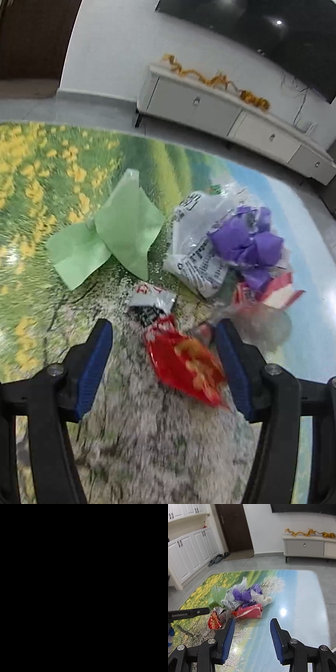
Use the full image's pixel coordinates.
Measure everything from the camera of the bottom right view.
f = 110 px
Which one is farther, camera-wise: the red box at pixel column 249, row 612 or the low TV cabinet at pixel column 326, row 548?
The low TV cabinet is further.

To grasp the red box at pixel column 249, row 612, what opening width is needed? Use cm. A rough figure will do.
About 3 centimeters.

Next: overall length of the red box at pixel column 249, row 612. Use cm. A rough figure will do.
It comes to about 8 centimeters.

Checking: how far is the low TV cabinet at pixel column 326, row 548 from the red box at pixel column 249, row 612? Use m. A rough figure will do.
Somewhere around 1.59 meters.

